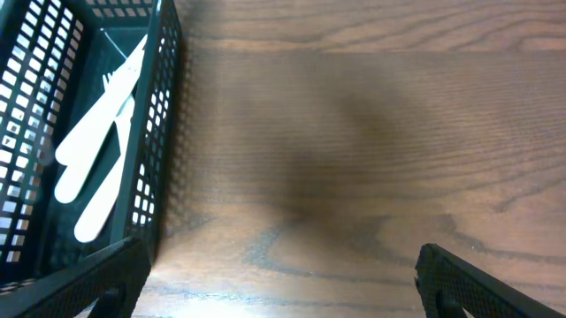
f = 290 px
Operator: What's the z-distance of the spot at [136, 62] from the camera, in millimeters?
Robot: The camera is 291 mm from the spot at [136, 62].
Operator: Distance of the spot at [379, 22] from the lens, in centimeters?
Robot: The spot at [379, 22] sits about 33.2 cm away.
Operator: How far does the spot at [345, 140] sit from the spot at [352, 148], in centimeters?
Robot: I get 1.1 cm.
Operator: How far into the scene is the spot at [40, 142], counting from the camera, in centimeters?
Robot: The camera is 25.9 cm from the spot at [40, 142].
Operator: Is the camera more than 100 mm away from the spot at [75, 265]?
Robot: no
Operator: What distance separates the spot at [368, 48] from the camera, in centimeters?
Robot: Close to 32.0 cm.
